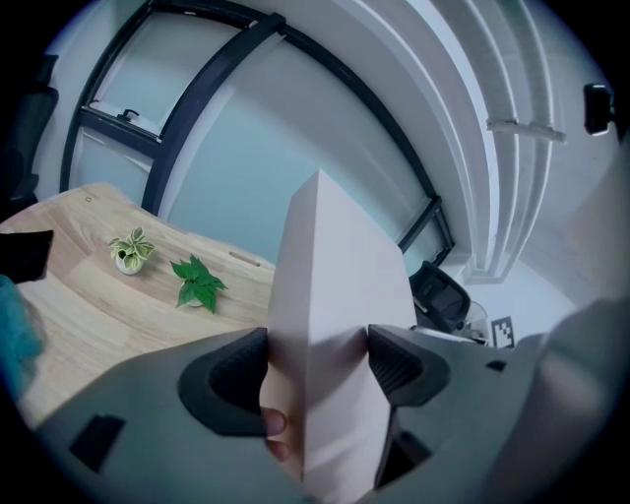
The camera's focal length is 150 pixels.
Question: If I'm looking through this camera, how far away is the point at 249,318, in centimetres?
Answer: 32.3

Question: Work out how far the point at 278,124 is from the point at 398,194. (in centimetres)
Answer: 93.0

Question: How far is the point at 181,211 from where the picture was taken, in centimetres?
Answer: 64.7

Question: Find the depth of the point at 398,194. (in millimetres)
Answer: 1001

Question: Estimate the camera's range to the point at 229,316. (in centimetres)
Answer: 29.3

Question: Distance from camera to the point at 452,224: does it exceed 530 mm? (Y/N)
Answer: Y

